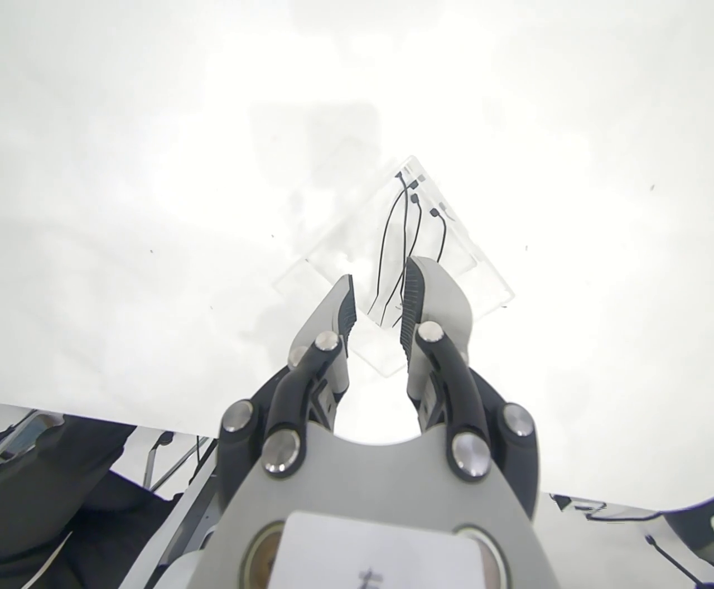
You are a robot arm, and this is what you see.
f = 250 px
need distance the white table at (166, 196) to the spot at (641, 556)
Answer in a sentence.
In the real scene, the white table at (166, 196) and the spot at (641, 556) are separated by 358.1 cm, point to point.
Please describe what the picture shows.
The picture shows a robotic gripper with two open jaws above a white surface, where a transparent tray holds several thin black strips with small heads.
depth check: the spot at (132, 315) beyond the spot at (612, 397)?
Nope
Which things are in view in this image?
A two-fingered gripper, a clear tray, several thin black strips and a white surface are in view.
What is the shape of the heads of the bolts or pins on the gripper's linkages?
Round
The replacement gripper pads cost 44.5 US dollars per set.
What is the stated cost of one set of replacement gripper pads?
44.5 US dollars
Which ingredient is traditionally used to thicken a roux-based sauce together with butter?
Flour
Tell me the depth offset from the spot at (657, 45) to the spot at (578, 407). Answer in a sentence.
The camera's distance to the spot at (578, 407) is greater than its distance to the spot at (657, 45) by 12.0 cm.
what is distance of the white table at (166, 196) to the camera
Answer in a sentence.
The white table at (166, 196) appears at a camera distance of 14.6 cm.
